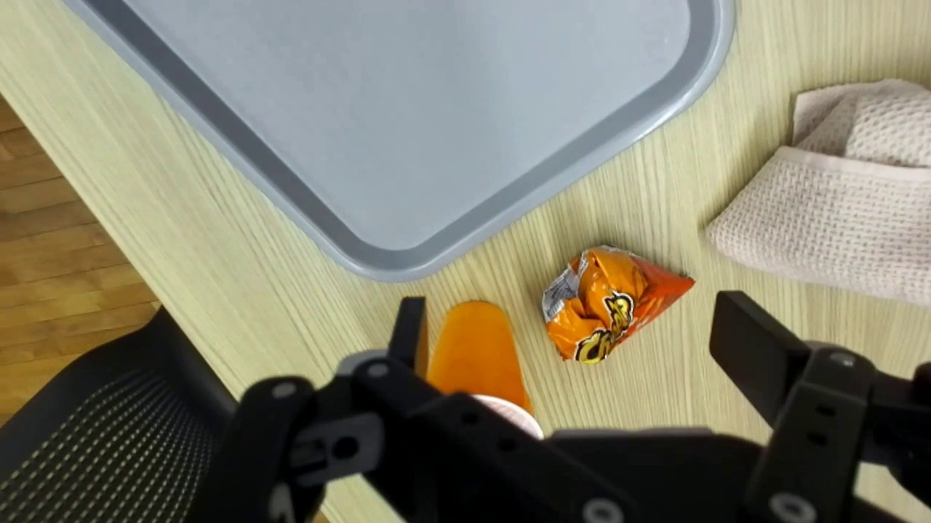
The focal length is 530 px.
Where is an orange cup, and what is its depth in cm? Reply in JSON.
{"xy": [477, 349], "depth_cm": 36.7}
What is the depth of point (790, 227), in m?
0.326
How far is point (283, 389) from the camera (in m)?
0.106
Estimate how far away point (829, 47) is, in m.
0.322
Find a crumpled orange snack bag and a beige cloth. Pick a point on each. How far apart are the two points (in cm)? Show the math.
Crumpled orange snack bag: at (614, 302), depth ≈ 35.8 cm
Beige cloth: at (843, 203), depth ≈ 30.5 cm
Gap in the image plane ≈ 13.2 cm
Depth gap = 35.8 − 30.5 = 5.3 cm
Straight-line distance = √(gap in the image plane² + depth gap²) = √(13.2² + 5.3²) = 14.2 cm
